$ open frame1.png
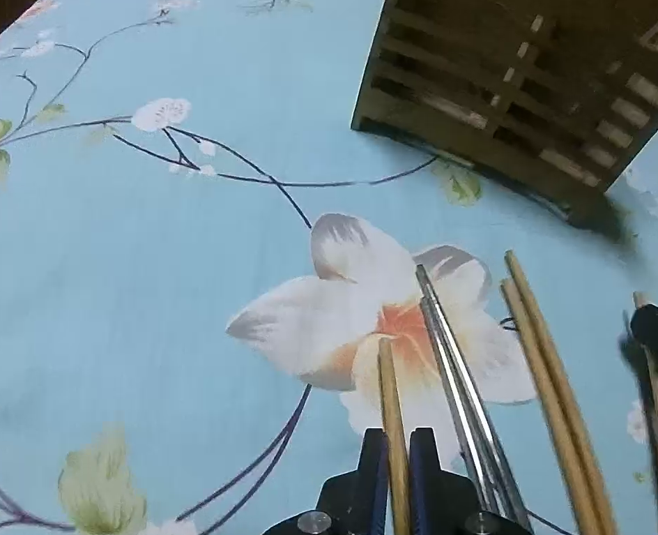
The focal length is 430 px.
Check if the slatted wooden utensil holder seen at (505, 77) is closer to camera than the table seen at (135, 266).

no

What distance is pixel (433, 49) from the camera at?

It's about 18.2 centimeters away.

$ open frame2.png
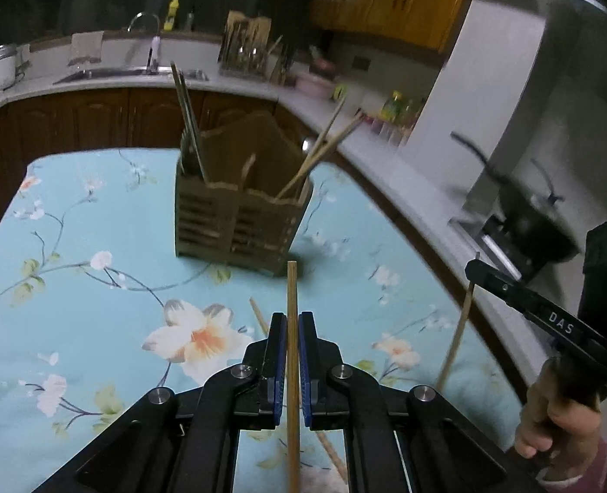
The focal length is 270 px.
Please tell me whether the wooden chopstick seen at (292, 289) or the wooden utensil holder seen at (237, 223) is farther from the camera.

I think the wooden utensil holder.

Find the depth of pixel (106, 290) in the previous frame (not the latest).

It's 14.2 centimeters away.

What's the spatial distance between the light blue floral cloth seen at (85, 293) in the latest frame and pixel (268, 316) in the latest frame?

Roughly 22.3 centimeters in a straight line.

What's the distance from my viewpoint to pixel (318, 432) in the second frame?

The depth is 21.7 centimeters.

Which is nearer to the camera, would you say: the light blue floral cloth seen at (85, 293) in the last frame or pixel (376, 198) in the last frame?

The nearer one is the light blue floral cloth seen at (85, 293) in the last frame.

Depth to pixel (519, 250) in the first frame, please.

Pixel (519, 250) in the first frame sits about 19.3 centimeters away.

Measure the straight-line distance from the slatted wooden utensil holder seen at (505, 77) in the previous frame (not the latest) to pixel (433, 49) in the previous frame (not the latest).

approx 3.6 centimeters

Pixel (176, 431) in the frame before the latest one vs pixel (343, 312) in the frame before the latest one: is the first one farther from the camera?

no

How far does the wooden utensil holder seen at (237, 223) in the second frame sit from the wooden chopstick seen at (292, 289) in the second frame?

Around 18.1 centimeters, point to point.

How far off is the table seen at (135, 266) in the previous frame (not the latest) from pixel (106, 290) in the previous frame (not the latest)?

About 1.5 centimeters.

